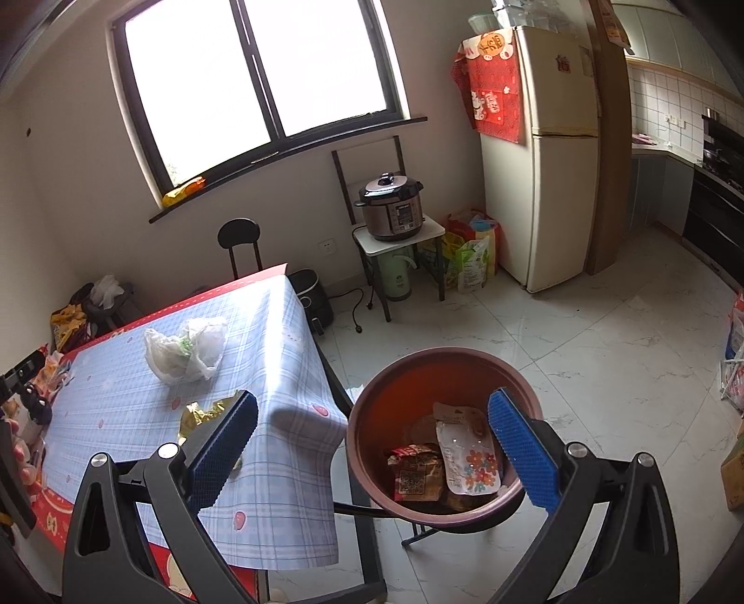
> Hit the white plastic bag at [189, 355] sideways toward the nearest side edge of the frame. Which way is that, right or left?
Left.
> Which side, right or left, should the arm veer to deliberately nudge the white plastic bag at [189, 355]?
Left.
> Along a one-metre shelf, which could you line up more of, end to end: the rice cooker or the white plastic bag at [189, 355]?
The white plastic bag.
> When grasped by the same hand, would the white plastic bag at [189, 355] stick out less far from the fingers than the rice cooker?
Yes.
